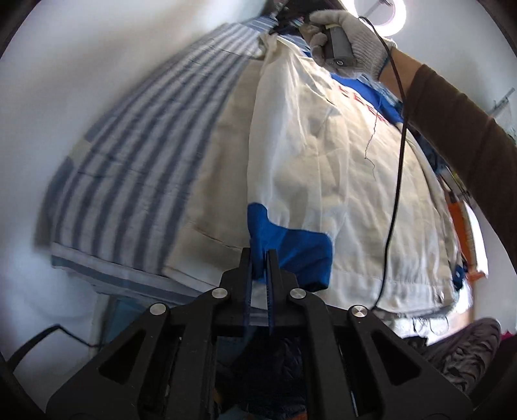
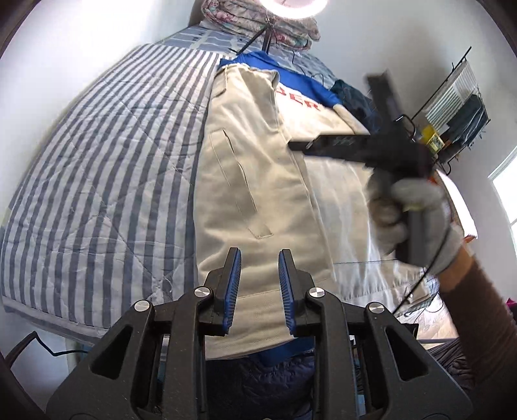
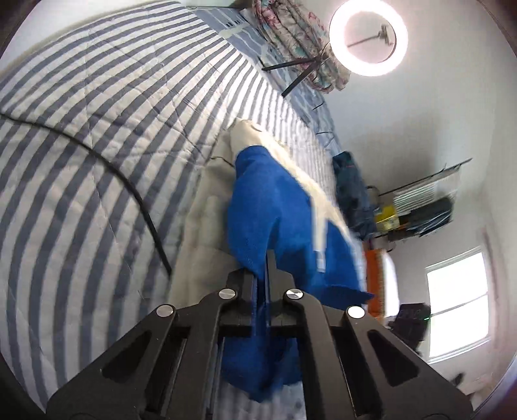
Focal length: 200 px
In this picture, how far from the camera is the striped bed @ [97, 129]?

11.5 centimetres.

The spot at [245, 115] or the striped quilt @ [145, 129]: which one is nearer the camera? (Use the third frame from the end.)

The striped quilt @ [145, 129].

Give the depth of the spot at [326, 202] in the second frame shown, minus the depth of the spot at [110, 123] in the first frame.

9.4 centimetres.

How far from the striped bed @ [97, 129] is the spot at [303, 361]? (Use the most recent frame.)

20.1 centimetres.

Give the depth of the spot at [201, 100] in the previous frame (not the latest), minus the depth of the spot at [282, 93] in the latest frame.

-21.1 centimetres.

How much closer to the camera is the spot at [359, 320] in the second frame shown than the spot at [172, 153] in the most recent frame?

11.5 centimetres.

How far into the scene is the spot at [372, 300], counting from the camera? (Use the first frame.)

19.8 centimetres.

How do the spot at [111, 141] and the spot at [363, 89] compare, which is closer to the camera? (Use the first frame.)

The spot at [111, 141].

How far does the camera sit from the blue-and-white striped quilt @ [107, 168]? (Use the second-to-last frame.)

18.8 centimetres.

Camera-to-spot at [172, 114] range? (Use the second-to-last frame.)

27.0 centimetres.

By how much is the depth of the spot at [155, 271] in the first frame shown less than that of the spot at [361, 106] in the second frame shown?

38.7 centimetres.

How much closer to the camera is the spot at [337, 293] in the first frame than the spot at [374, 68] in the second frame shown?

119.2 centimetres.

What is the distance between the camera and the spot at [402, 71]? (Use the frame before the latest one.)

131.0 centimetres.

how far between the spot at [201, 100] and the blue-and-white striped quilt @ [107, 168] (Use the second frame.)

21.2 centimetres.

